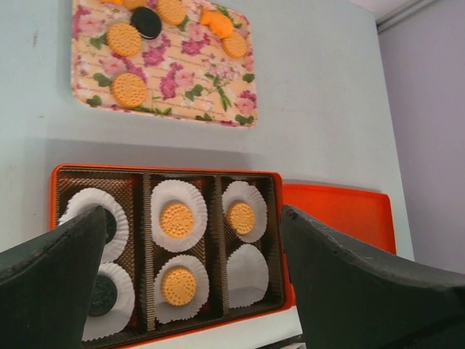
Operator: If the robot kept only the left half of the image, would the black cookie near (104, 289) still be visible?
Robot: Yes.
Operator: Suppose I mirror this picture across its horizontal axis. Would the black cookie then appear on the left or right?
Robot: Left.
